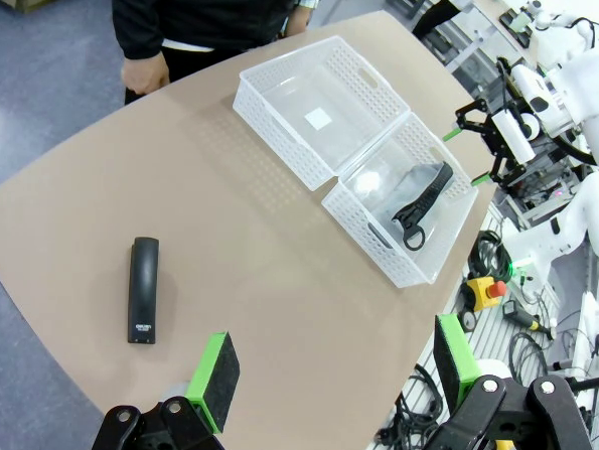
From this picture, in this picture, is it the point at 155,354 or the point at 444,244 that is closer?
the point at 155,354

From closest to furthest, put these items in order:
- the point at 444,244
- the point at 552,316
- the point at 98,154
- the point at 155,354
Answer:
the point at 155,354
the point at 98,154
the point at 444,244
the point at 552,316

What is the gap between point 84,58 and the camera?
1.499 metres

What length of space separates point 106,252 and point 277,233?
23.6cm

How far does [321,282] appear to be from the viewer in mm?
521

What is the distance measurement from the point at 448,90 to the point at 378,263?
679 millimetres

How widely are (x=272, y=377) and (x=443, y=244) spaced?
1.178 ft

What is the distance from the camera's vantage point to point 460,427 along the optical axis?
0.231ft

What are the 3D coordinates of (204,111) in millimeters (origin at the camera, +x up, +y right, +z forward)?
(180, -149, 544)

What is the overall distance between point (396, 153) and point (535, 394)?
2.225 ft

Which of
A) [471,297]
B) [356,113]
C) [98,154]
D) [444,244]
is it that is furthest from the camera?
[471,297]

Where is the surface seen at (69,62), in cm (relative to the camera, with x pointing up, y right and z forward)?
(82.1, -115.5, 145.7)

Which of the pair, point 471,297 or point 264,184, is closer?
point 264,184

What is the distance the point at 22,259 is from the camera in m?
0.344

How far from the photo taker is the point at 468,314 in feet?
2.652

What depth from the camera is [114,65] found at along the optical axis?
155.8 centimetres

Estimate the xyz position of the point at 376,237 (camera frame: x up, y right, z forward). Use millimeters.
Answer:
(-18, 113, 532)

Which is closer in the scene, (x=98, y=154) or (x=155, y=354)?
(x=155, y=354)

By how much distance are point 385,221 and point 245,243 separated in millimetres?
260

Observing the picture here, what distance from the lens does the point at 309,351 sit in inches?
18.50

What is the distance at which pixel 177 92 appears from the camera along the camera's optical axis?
0.535m

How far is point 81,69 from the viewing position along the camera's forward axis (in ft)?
4.830

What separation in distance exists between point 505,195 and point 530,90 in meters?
2.344
